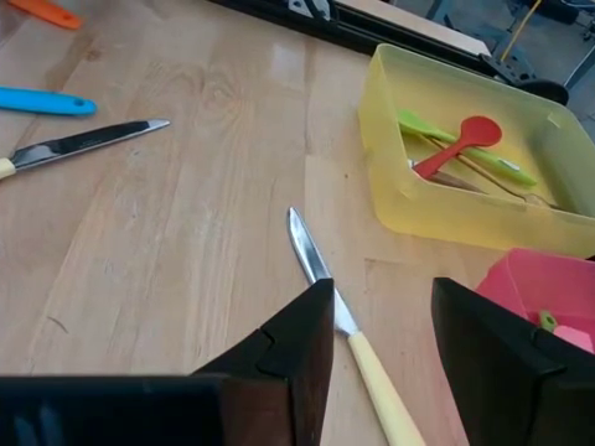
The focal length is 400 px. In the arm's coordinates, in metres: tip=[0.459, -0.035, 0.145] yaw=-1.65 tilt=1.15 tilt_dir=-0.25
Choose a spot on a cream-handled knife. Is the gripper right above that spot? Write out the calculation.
Cream-handled knife: at (399, 428)
Spot straight below the gripper: (268, 436)
Error right in the image ~ 0.072 m
Error up in the image ~ 0.009 m
Image right, in the arm's axes = (cos(yaw), sin(yaw)) = (cos(-1.65), sin(-1.65)) = (-0.079, -0.997)
Image up, in the arm's axes = (-sin(yaw), cos(yaw)) = (0.997, -0.079)
Move = error right * image right + error up * image up = 0.072 * (-0.079, -0.997) + 0.009 * (0.997, -0.079) = (0.003, -0.072) m
Target = tip + move = (0.459, -0.035) + (0.003, -0.072) = (0.462, -0.107) m
Distance to move = sqrt(0.003**2 + (-0.072)**2) = 0.072 m
Lined up (within 0.02 m)? 0.072 >= 0.02, so no
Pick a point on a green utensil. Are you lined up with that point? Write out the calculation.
Green utensil: at (413, 125)
Spot straight below the gripper: (268, 436)
Error right in the image ~ 0.101 m
Error up in the image ~ 0.287 m
Image right, in the arm's axes = (cos(yaw), sin(yaw)) = (cos(-1.65), sin(-1.65)) = (-0.079, -0.997)
Image up, in the arm's axes = (-sin(yaw), cos(yaw)) = (0.997, -0.079)
Move = error right * image right + error up * image up = 0.101 * (-0.079, -0.997) + 0.287 * (0.997, -0.079) = (0.278, -0.123) m
Target = tip + move = (0.459, -0.035) + (0.278, -0.123) = (0.737, -0.158) m
Distance to move = sqrt(0.278**2 + (-0.123)**2) = 0.304 m
Lined up (within 0.02 m)? 0.304 >= 0.02, so no
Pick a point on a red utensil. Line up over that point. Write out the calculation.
Red utensil: at (480, 129)
Spot straight below the gripper: (268, 436)
Error right in the image ~ 0.184 m
Error up in the image ~ 0.315 m
Image right, in the arm's axes = (cos(yaw), sin(yaw)) = (cos(-1.65), sin(-1.65)) = (-0.079, -0.997)
Image up, in the arm's axes = (-sin(yaw), cos(yaw)) = (0.997, -0.079)
Move = error right * image right + error up * image up = 0.184 * (-0.079, -0.997) + 0.315 * (0.997, -0.079) = (0.300, -0.208) m
Target = tip + move = (0.459, -0.035) + (0.300, -0.208) = (0.759, -0.243) m
Distance to move = sqrt(0.300**2 + (-0.208)**2) = 0.365 m
Lined up already (within 0.02 m)? 0.365 >= 0.02, so no
